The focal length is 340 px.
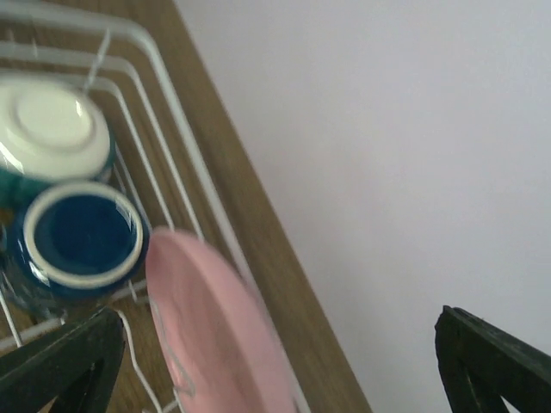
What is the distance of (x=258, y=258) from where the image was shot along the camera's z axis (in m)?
0.465

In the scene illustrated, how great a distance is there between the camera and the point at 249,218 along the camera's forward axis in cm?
48.1

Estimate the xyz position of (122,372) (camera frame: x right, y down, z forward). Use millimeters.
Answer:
(-137, 150, 301)

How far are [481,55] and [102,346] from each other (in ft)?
1.264

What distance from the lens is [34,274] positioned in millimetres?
200

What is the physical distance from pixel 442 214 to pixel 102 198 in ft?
1.139

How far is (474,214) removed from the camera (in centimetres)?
36.3

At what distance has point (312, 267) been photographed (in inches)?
20.17

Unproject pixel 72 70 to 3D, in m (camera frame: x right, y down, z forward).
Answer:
(-0.223, -0.150, 0.368)

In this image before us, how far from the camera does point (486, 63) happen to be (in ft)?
1.051

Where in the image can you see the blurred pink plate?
(219, 336)

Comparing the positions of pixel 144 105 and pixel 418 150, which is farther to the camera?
pixel 144 105

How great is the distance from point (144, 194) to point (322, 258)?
26.5 centimetres

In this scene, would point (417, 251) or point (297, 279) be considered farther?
point (297, 279)

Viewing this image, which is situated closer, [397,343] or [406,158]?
[406,158]

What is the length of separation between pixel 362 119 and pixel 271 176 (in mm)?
166

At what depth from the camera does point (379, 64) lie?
37.8 centimetres

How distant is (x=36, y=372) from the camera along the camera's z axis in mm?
63
